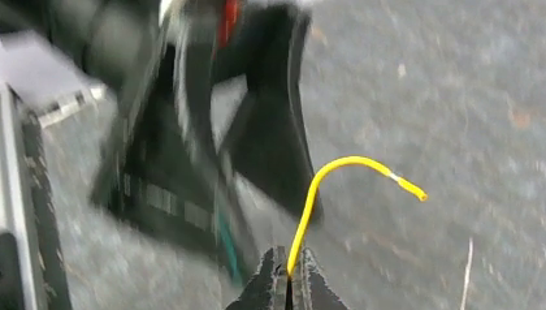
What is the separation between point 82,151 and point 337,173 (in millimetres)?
277

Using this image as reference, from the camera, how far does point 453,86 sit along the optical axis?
0.55m

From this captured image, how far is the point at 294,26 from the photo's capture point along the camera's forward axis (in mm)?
302

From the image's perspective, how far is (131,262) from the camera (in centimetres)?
50.7

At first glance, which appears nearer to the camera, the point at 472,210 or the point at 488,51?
the point at 472,210

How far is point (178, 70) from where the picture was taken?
0.22 m

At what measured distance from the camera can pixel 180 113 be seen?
0.23 m

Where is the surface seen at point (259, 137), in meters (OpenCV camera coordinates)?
(-0.007, -0.010, 0.325)

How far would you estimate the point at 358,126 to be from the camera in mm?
542

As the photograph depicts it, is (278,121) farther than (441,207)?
No

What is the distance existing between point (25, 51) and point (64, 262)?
27.8 cm

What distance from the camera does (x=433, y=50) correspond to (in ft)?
1.91

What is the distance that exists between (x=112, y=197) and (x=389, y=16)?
45.5 cm

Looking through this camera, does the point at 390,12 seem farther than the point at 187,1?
Yes

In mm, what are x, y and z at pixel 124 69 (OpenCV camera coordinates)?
(-69, -40, 270)

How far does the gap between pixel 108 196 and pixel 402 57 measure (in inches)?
16.06

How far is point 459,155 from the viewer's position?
0.50 metres

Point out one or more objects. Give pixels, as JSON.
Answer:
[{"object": "thin yellow wire", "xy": [352, 160]}]
